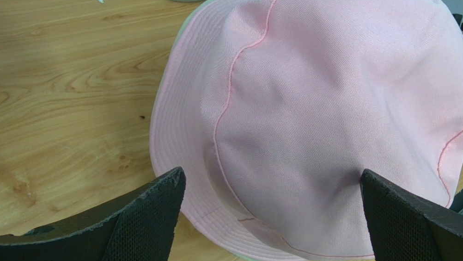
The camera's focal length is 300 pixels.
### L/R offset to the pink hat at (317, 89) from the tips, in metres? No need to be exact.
0.02 metres to the right

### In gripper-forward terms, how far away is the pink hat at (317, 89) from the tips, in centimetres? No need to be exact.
3 centimetres

